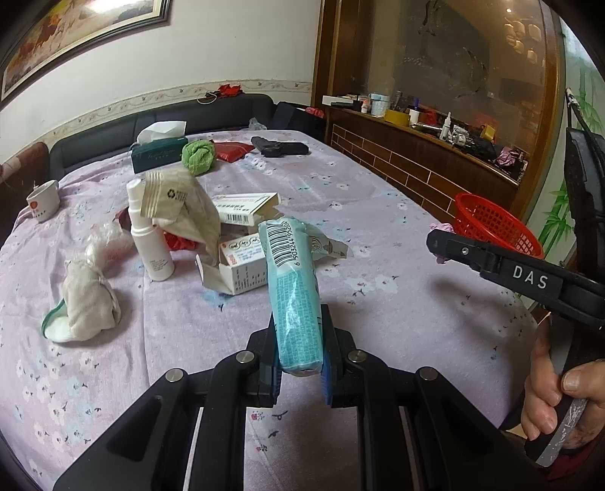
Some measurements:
Checking the point at (189, 334) against the point at (258, 79), the farther from the camera turns out to be the point at (258, 79).
Relative to the point at (206, 160), the point at (243, 55) is further back by 81.9 cm.
The Euclidean distance from the point at (258, 79) to the point at (159, 351) measures 185.2 cm.
The point at (206, 160) and the point at (278, 233) are 36.9 cm apart.
A straight line from the point at (243, 55) to the point at (189, 334) would be 186.6 cm long.
Between the point at (159, 351) and the point at (278, 233), the one closer to the camera is the point at (278, 233).
